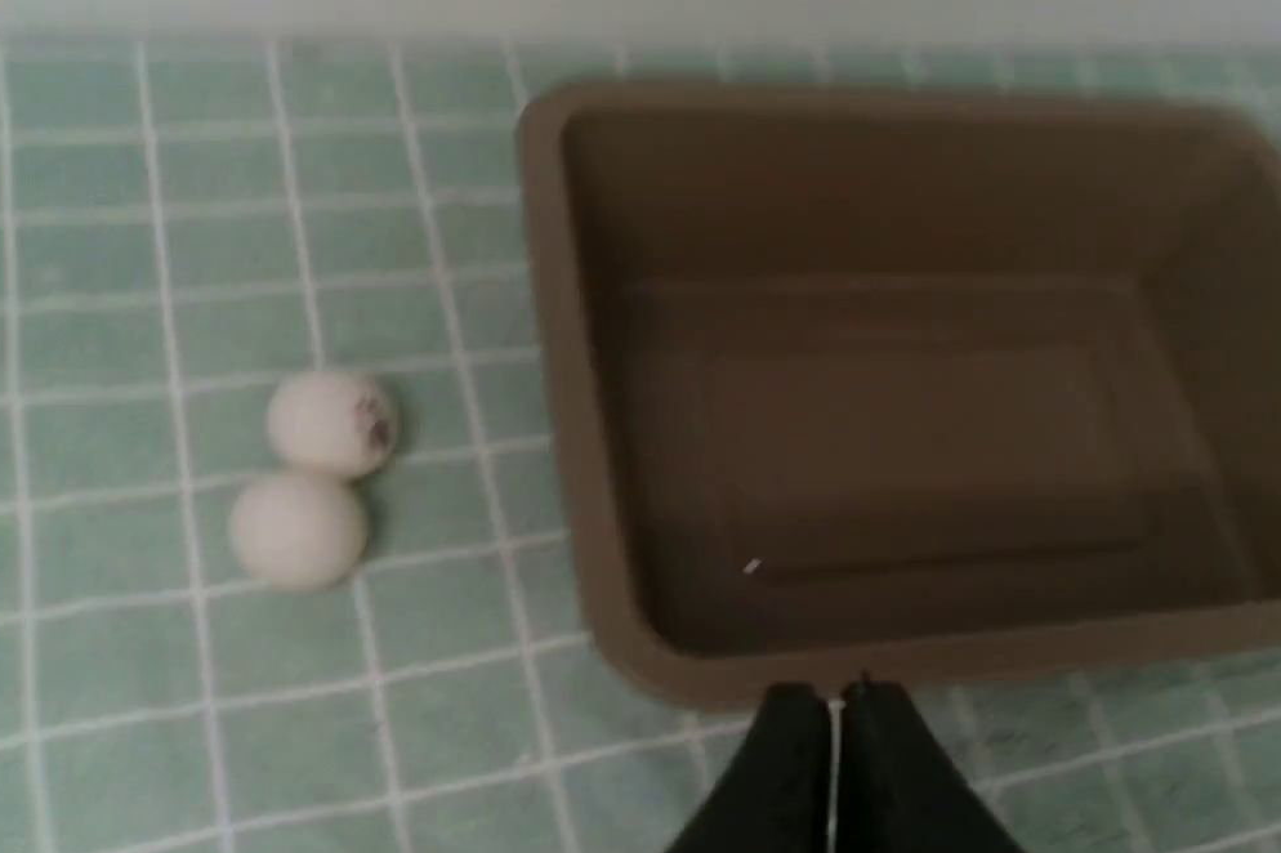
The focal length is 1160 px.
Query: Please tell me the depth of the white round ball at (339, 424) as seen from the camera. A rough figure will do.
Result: ~15 in
